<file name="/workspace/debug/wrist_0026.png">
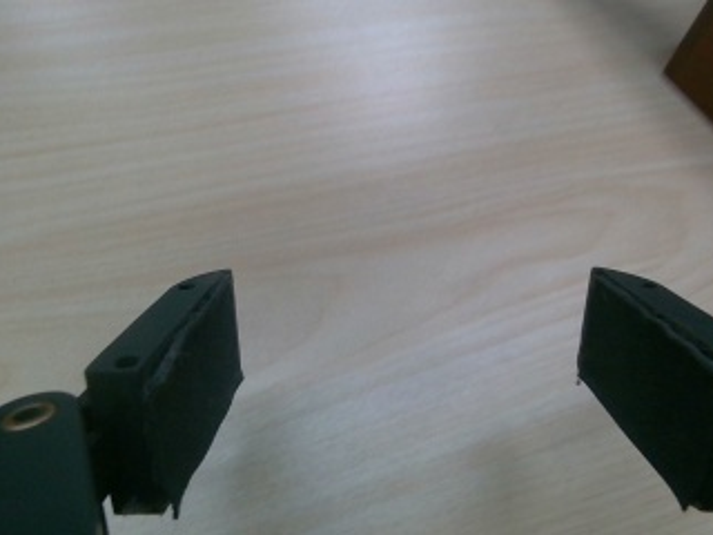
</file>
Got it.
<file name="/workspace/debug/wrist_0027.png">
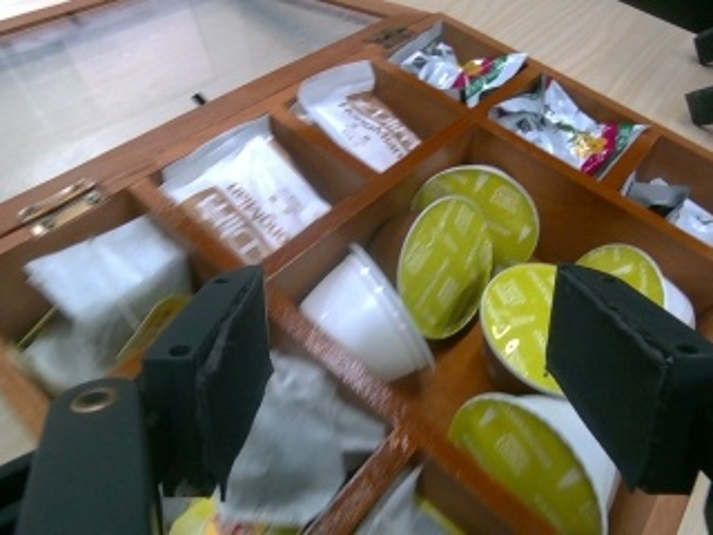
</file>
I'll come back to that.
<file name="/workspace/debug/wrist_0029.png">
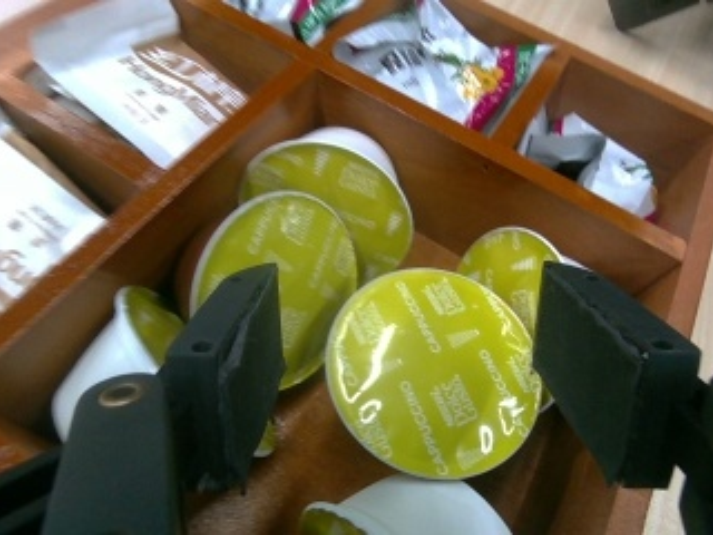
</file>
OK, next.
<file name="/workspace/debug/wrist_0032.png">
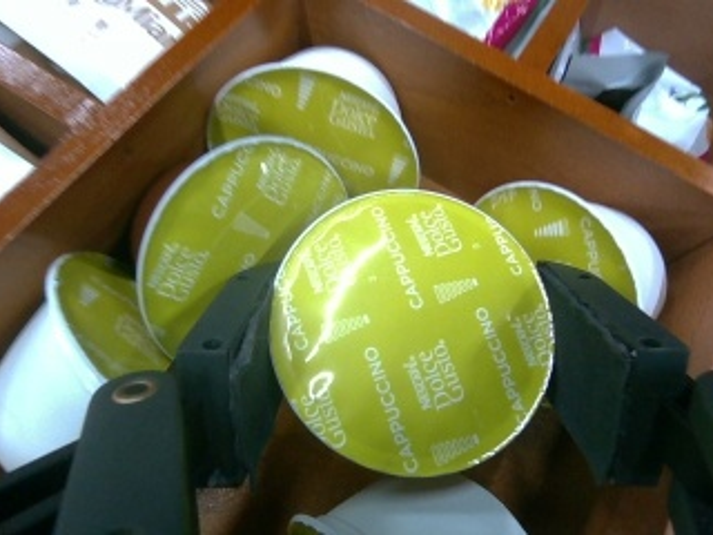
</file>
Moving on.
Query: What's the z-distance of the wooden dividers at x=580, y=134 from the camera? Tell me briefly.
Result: The depth is 11.1 centimeters.
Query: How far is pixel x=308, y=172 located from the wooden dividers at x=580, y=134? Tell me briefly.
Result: 6.3 centimeters
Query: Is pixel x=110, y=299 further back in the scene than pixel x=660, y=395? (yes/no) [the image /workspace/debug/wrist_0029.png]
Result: Yes
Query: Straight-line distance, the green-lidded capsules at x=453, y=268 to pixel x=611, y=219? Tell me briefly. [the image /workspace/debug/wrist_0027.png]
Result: Just about 7.1 centimeters.
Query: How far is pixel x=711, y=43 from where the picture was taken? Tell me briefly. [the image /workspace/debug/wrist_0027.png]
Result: 36.4 centimeters.
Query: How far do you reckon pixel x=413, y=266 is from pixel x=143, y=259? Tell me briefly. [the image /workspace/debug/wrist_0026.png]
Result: Somewhere around 8.2 centimeters.
